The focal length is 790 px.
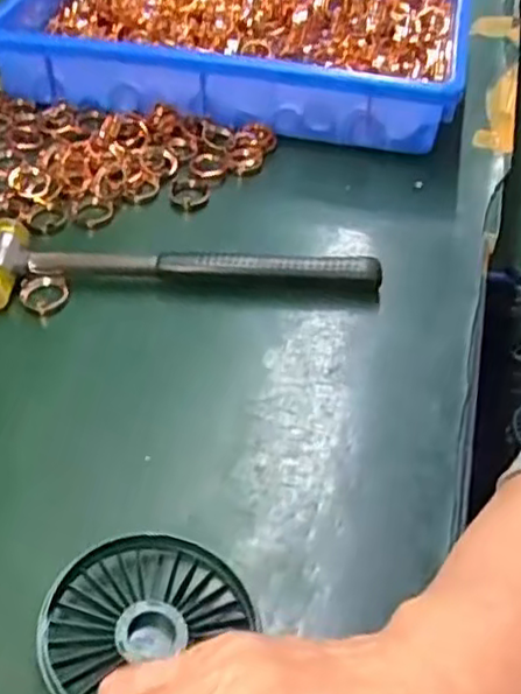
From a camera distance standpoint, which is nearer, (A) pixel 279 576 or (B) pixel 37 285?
(A) pixel 279 576

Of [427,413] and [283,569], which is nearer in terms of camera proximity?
[283,569]

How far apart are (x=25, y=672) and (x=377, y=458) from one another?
18.7 centimetres

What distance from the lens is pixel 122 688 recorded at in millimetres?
219

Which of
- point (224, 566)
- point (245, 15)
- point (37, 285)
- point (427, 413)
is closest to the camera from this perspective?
point (224, 566)

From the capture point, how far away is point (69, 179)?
531 millimetres

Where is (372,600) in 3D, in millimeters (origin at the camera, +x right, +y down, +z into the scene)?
(49, 110, 358)

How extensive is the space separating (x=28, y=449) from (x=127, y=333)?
89 mm

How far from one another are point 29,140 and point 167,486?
1.004ft

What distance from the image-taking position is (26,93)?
60.9cm

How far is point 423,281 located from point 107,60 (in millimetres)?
279

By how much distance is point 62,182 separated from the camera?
20.80 inches

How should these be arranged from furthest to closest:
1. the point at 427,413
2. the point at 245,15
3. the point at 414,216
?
the point at 245,15
the point at 414,216
the point at 427,413

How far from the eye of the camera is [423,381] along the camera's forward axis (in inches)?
17.36

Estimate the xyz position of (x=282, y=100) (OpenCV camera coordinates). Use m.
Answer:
(0.016, -0.176, 0.561)

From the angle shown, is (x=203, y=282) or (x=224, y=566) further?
(x=203, y=282)

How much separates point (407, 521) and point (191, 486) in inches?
4.08

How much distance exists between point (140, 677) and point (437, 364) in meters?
0.275

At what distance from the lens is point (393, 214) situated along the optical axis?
1.775 feet

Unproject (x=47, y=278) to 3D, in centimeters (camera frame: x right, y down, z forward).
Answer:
(-12.8, -4.1, 46.9)

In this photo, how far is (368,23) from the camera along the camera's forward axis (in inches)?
26.45

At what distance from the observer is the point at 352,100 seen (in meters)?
0.550

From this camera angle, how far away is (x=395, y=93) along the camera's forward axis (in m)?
0.535
